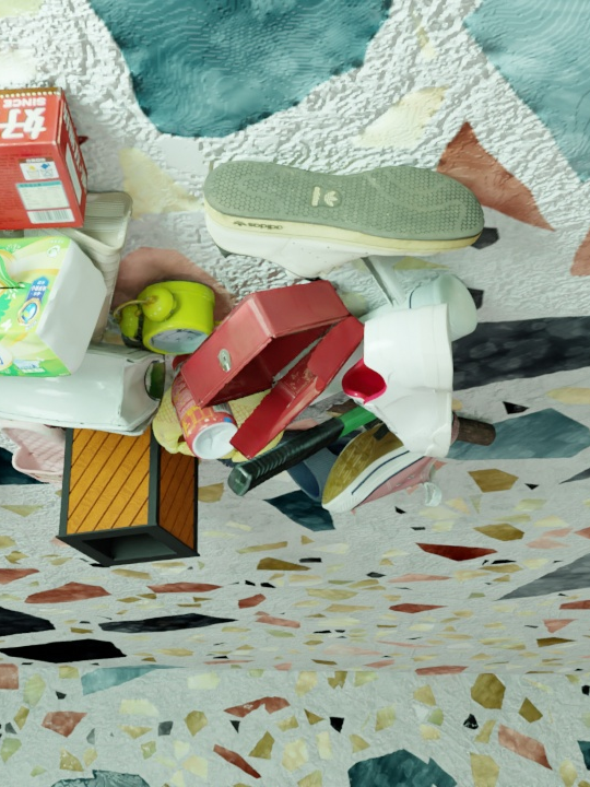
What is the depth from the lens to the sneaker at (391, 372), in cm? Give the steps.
Edges: (423, 306), (423, 455)
Actual size across the line of sight ≈ 15.0 cm
Size in pixels = 455 − 306 = 149 px
Focal length ≈ 1000 px
Depth = focal length × actual size ÷ size in pixels = 1000 × 15.0 ÷ 149 = 100.7 cm
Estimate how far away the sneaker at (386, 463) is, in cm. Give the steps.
Edges: (321, 502), (437, 459)
Actual size across the line of sight ≈ 15.4 cm
Size in pixels = √((437 − 321)² + (502 − 459)²) = 124 px
Depth = focal length × actual size ÷ size in pixels = 1000 × 15.4 ÷ 124 = 124.2 cm
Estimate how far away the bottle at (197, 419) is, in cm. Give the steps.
Edges: (181, 355), (220, 459)
Actual size across the line of sight ≈ 12.5 cm
Size in pixels = √((220 − 181)² + (459 − 355)²) = 111 px
Depth = focal length × actual size ÷ size in pixels = 1000 × 12.5 ÷ 111 = 112.6 cm
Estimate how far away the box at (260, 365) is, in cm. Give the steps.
Edges: (329, 282), (205, 406)
Actual size across the line of sight ≈ 18.2 cm
Size in pixels = √((329 − 205)² + (406 − 282)²) = 175 px
Depth = focal length × actual size ÷ size in pixels = 1000 × 18.2 ÷ 175 = 104.0 cm
